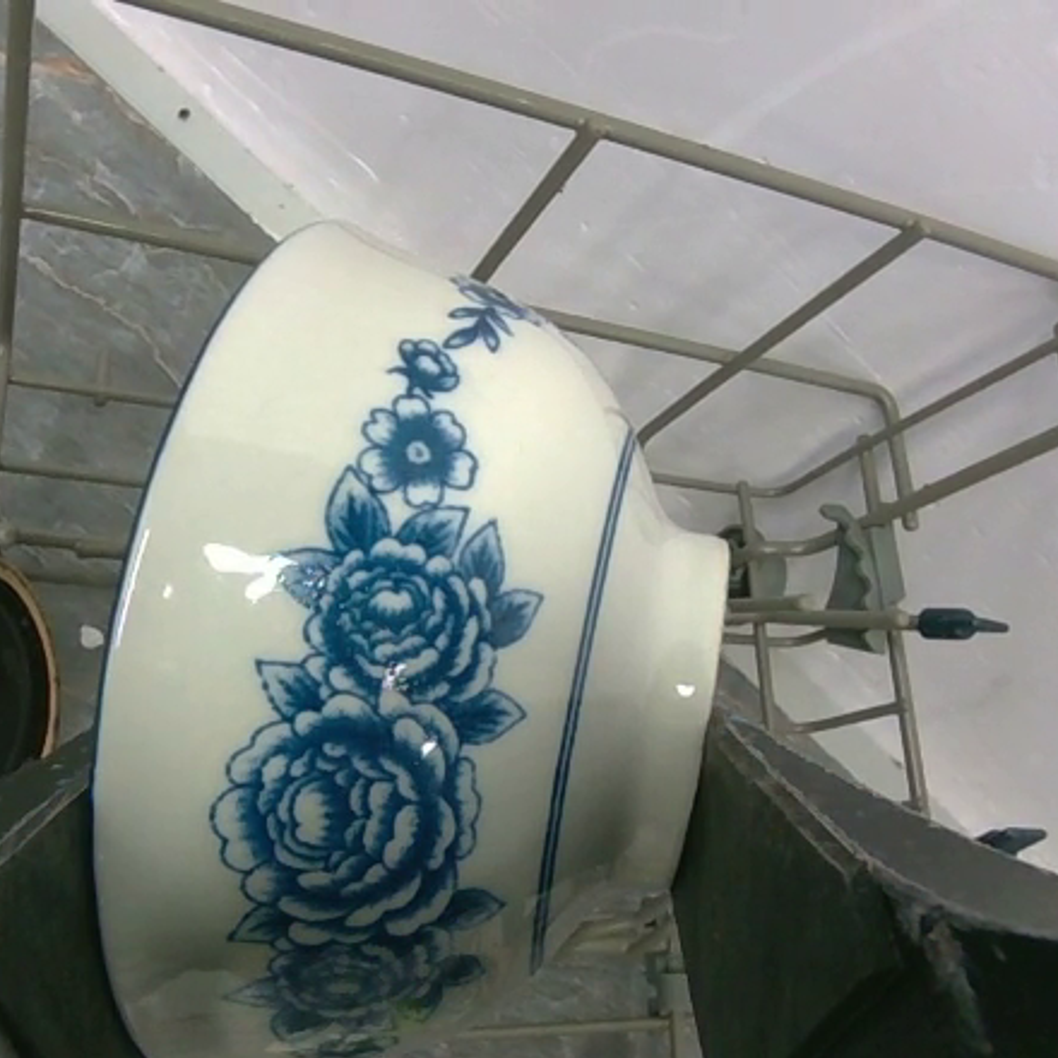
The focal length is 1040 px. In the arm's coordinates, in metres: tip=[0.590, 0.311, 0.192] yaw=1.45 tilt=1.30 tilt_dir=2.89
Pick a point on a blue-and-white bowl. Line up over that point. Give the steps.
Blue-and-white bowl: pixel (407, 684)
Spot straight below the gripper: (424, 697)
Offset right in the image: about -0.021 m
Offset up in the image: about -0.012 m
Image right, in the arm's axes = (cos(yaw), sin(yaw)) = (cos(1.45), sin(1.45)) = (0.121, 0.993)
Image up, in the arm's axes = (-sin(yaw), cos(yaw)) = (-0.993, 0.121)
Move = offset right * image right + offset up * image up = -0.021 * (0.121, 0.993) + (-0.012) * (-0.993, 0.121) = (0.009, -0.022) m
Goal = tip + move = (0.590, 0.311) + (0.009, -0.022) = (0.599, 0.289) m
Distance to move = sqrt(0.009^2 + (-0.022)^2) = 0.024 m
Lined up already (within 0.02 m)? 0.024 >= 0.02, so no
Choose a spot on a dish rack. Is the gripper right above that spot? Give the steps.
Dish rack: pixel (862, 619)
Spot straight below the gripper: (424, 697)
Offset right in the image: about 0.180 m
Offset up in the image: about 0.065 m
Image right, in the arm's axes = (cos(yaw), sin(yaw)) = (cos(1.45), sin(1.45)) = (0.121, 0.993)
Image up, in the arm's axes = (-sin(yaw), cos(yaw)) = (-0.993, 0.121)
Move = offset right * image right + offset up * image up = 0.180 * (0.121, 0.993) + 0.065 * (-0.993, 0.121) = (-0.043, 0.187) m
Goal = tip + move = (0.590, 0.311) + (-0.043, 0.187) = (0.547, 0.498) m
Distance to move = sqrt((-0.043)^2 + 0.187^2) = 0.192 m
Lined up (within 0.02 m)? 0.192 >= 0.02, so no
